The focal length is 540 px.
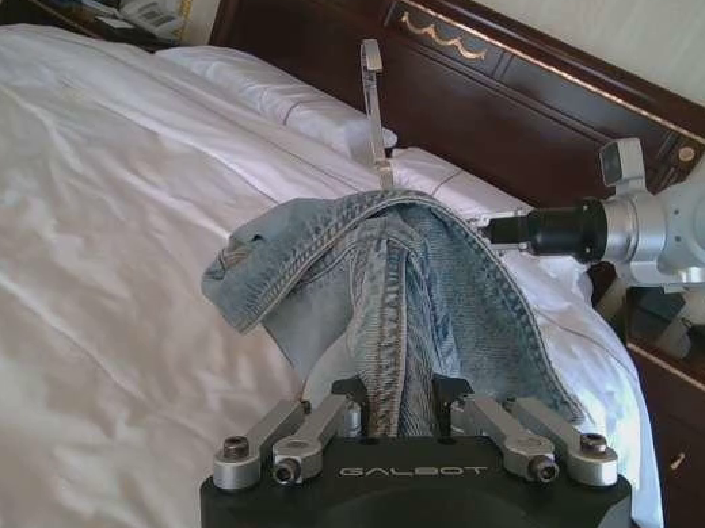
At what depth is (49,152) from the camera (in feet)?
3.149

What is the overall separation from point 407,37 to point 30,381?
1833 mm

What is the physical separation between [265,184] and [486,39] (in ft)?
3.807

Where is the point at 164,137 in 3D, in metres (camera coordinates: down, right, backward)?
(-0.284, -0.420, -1.214)

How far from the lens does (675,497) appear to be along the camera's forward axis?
149.3cm

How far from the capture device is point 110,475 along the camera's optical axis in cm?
47.4

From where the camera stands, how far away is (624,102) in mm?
1741

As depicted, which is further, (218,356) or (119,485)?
(218,356)

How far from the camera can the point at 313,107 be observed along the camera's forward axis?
1.864 m

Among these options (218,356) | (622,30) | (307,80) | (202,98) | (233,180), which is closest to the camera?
(218,356)

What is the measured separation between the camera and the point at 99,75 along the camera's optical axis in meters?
1.349

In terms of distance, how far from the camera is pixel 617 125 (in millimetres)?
1774

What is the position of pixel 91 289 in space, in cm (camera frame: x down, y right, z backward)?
(3.2, -32.4, -67.2)

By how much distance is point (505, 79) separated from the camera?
1890 mm

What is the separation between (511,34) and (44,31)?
1.461 meters

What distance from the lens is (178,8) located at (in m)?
2.383

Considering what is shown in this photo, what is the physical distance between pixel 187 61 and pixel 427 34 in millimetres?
864

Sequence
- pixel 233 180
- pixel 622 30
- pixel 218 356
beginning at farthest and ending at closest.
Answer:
1. pixel 622 30
2. pixel 233 180
3. pixel 218 356

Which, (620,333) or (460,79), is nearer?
(620,333)

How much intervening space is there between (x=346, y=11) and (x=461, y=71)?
517mm

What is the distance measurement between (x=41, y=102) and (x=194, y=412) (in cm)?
89.5

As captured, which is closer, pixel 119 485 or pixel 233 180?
pixel 119 485

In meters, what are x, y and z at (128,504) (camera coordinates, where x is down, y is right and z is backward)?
(0.205, -0.191, -0.457)
